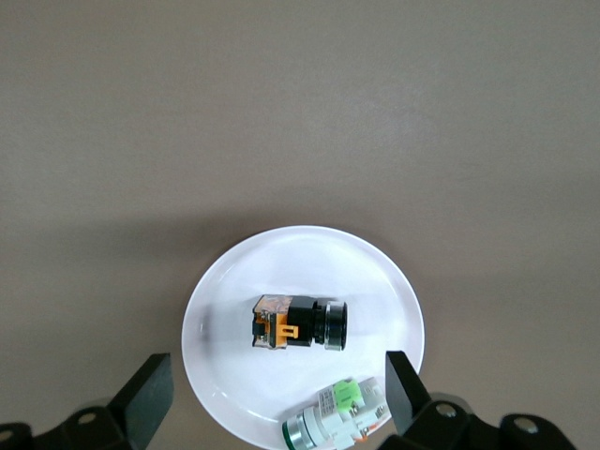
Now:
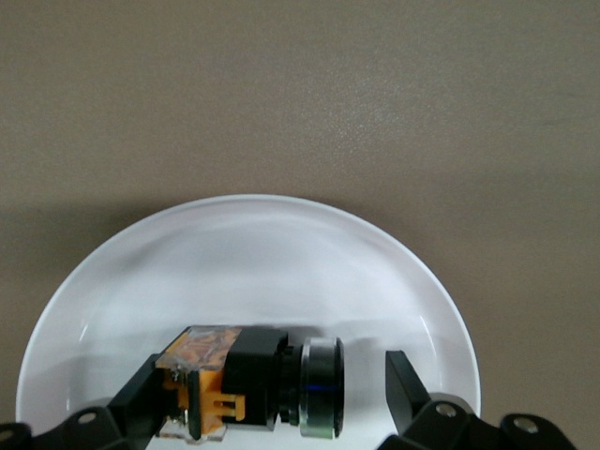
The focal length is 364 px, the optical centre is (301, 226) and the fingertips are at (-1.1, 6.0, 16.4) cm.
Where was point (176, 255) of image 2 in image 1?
[257, 257]
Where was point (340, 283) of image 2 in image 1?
[346, 271]
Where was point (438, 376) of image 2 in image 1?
[400, 319]
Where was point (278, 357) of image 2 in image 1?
[314, 310]
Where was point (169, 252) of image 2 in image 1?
[253, 255]
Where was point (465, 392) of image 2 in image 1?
[415, 329]
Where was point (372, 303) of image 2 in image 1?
[364, 281]
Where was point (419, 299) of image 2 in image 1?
[389, 278]
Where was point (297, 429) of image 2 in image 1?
[323, 345]
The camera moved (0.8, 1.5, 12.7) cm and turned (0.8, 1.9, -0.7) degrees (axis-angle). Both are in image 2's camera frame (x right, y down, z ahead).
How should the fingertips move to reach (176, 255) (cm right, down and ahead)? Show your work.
Same point in image 1: (257, 257)
Lens distortion: small
Corrected for the turn = (257, 257) rotated by (-0.8, -1.9, 0.7) degrees = (244, 262)
Disparity in x = 244 - 176 = 68 px
Pixels from centre = 244 - 301 = -57 px
Depth = (focal length * move right - pixels from centre * move ahead) / disparity = (364 * 0.8 - (-57) * 12.7) / 68 = (291.2 - (-723.9)) / 68 = 1015.1 / 68 = 14.9 cm
Right of the camera = (x - centre x) * depth / focal length = (176 - 301) * 14.9 / 364 = -5.1 cm
Down from the camera = (y - centre y) * depth / focal length = (255 - 226) * 14.9 / 364 = 1.2 cm
Offset = (right, down, depth) - fingertips = (-5.1, 1.2, 14.9) - (-1.1, 6.0, 16.4) = (-4.0, -4.8, -1.5) cm
Would closing now pinch that exact spot? no
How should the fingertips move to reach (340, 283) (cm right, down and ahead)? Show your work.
Same point in image 1: (346, 271)
Lens distortion: small
Corrected for the turn = (346, 271) rotated by (-0.8, -1.9, 0.7) degrees = (333, 276)
Disparity in x = 333 - 340 = -7 px, too small to triangulate
Depth ≈ 15.3 cm
Right of the camera = (x - centre x) * depth / focal length = (340 - 301) * 15.3 / 364 = 1.6 cm
Down from the camera = (y - centre y) * depth / focal length = (283 - 226) * 15.3 / 364 = 2.4 cm
Offset = (right, down, depth) - fingertips = (1.6, 2.4, 15.3) - (-1.1, 6.0, 16.4) = (2.7, -3.6, -1.1) cm
Would closing now pinch that exact spot? no
